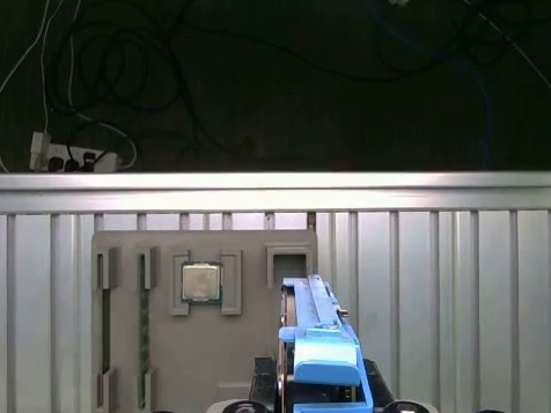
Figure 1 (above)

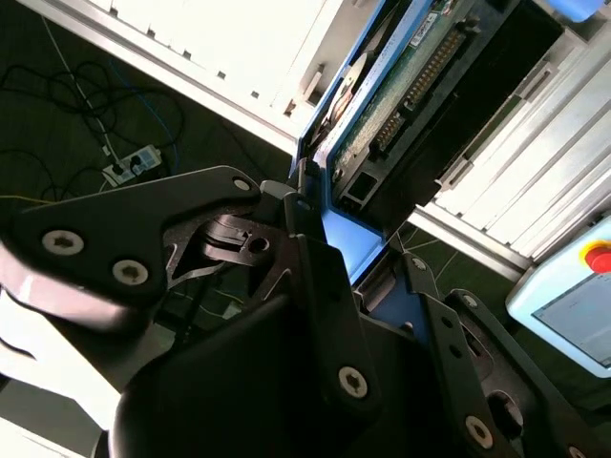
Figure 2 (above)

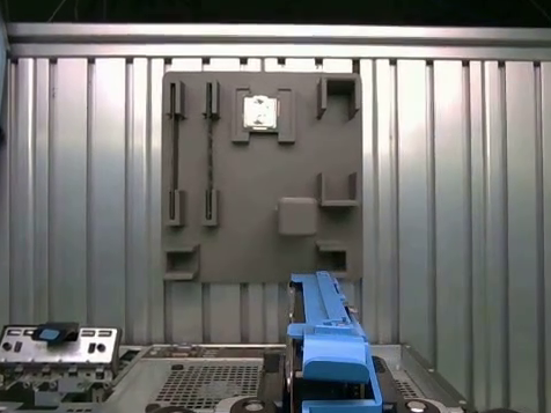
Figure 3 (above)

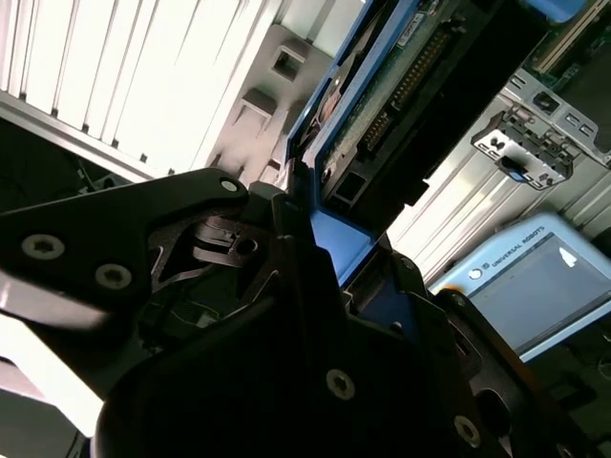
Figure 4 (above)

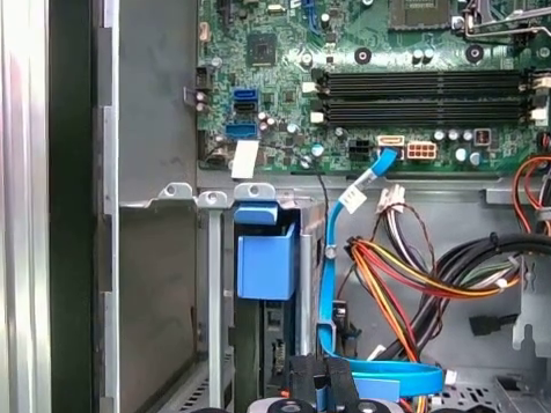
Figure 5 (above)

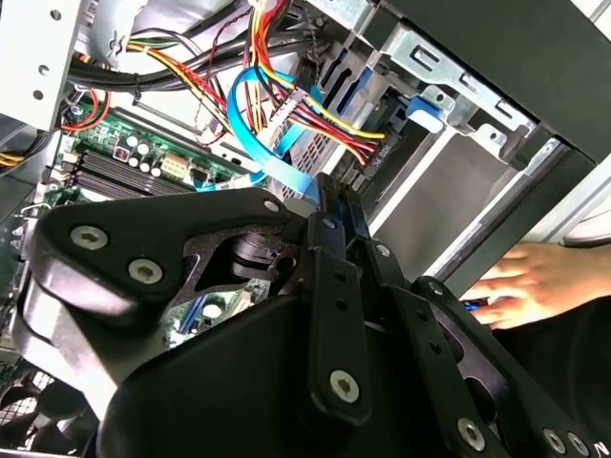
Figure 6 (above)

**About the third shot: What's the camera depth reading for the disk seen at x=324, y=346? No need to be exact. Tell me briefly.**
Estimated at 13 centimeters.

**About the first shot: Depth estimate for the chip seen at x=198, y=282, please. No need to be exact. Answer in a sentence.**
It's roughly 41 centimeters from the lens.

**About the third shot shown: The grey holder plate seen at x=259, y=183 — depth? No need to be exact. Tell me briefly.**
Looks like 47 centimeters.

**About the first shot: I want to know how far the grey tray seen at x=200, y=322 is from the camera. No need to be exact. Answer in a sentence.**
The grey tray seen at x=200, y=322 sits about 42 centimeters away.

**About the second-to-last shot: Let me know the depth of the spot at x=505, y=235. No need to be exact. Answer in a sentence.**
The camera is 27 centimeters from the spot at x=505, y=235.

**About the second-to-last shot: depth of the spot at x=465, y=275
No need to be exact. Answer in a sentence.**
It's about 28 centimeters away.

